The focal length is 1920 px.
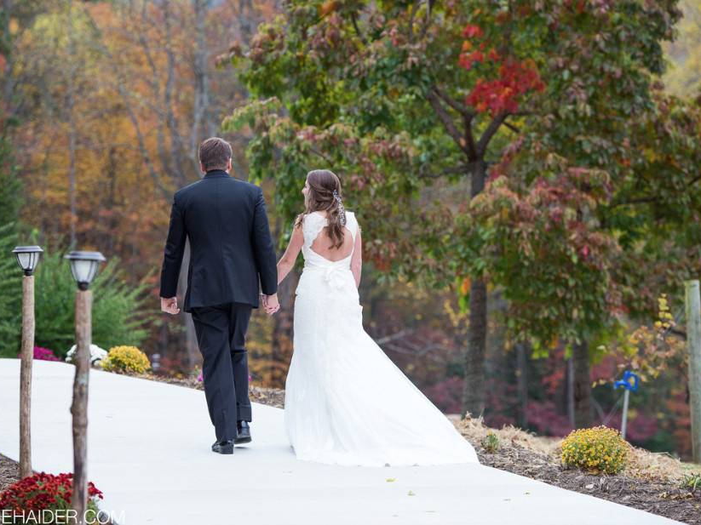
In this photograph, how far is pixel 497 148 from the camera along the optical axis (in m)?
32.6

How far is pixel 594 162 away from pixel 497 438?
1236cm

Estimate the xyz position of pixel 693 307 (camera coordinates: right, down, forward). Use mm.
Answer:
(4105, 540, 22909)

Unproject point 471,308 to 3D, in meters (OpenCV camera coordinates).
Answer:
(1.91, 0.72, 30.20)

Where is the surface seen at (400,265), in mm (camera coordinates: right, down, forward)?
(716, 49, 27310)

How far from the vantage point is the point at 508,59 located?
2721cm

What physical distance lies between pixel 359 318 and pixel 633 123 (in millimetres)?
14827

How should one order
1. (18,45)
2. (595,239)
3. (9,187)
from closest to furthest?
(595,239), (9,187), (18,45)

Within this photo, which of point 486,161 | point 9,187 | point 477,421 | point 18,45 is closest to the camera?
point 477,421

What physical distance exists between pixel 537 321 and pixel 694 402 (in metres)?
5.38

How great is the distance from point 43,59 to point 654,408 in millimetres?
27038

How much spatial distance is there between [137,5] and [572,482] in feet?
159

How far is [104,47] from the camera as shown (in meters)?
55.8

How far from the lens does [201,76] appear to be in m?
50.0

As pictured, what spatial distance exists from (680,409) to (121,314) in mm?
38661

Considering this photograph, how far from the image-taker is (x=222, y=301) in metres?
12.9

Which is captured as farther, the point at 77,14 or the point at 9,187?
the point at 77,14

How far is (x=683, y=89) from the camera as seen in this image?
5691cm

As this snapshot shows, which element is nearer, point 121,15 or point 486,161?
point 486,161

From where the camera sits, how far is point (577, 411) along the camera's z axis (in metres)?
32.6

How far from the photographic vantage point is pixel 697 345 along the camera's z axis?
22.8m

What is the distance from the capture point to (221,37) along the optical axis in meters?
55.9

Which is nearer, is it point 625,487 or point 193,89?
point 625,487
